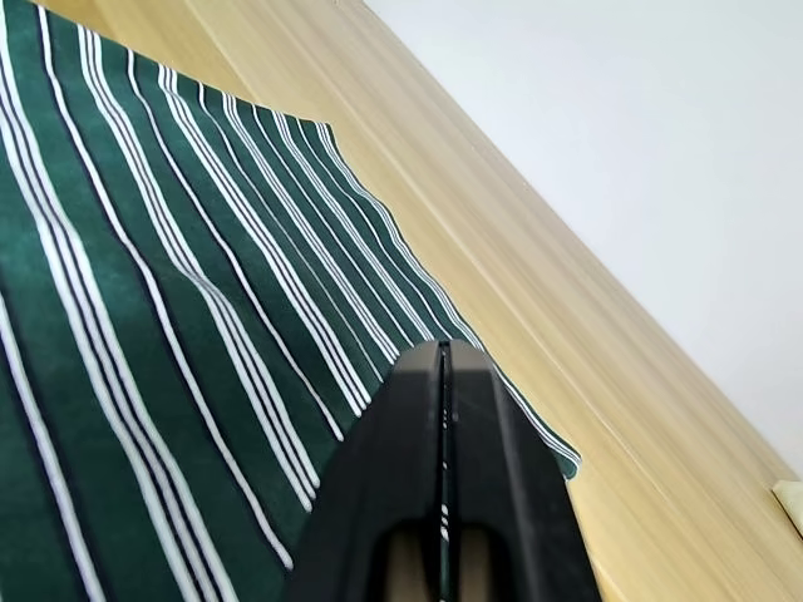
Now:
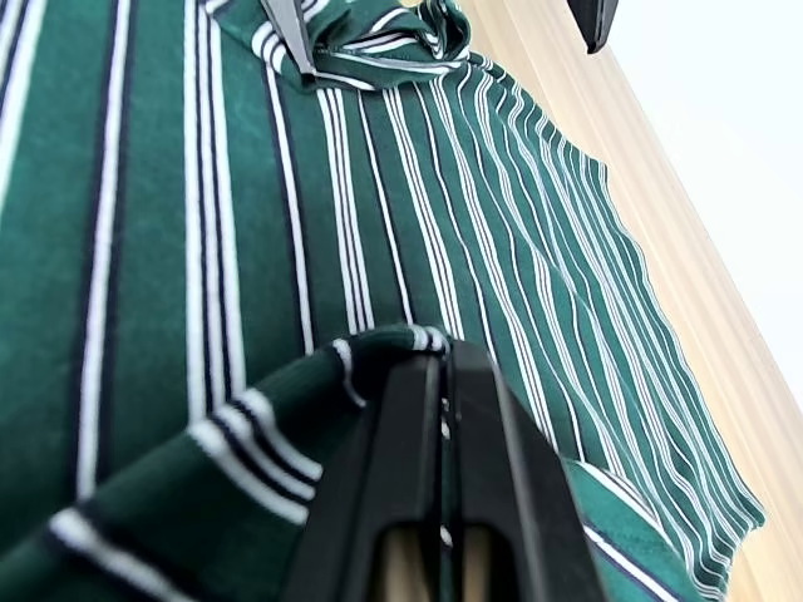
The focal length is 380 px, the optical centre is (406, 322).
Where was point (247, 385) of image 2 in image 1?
moved
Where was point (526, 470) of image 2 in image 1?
on the gripper
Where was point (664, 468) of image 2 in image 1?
hidden
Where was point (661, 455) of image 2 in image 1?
hidden
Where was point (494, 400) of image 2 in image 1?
on the gripper
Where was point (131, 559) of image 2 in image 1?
out of view
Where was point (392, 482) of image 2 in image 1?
on the gripper
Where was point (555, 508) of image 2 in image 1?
on the gripper
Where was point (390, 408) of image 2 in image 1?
on the gripper
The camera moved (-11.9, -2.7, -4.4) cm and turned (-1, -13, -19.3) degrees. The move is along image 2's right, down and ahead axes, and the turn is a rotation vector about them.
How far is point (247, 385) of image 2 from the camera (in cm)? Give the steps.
Same point in image 1: it moved, so can't triangulate
Estimated depth: about 9.1 cm
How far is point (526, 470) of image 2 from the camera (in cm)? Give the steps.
Same point in image 1: it moves with the camera, so can't triangulate
Estimated depth: about 5.8 cm
